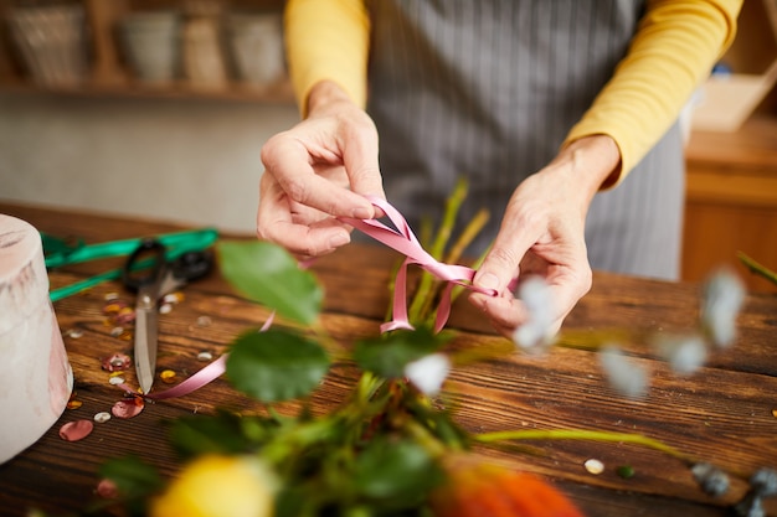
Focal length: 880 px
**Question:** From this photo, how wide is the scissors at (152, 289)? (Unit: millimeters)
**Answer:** 77 millimeters

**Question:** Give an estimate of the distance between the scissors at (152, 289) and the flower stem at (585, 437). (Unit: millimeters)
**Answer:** 418 millimeters

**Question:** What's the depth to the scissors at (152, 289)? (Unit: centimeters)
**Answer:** 81.2 centimeters

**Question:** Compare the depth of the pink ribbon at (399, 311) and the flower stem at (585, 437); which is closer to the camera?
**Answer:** The flower stem

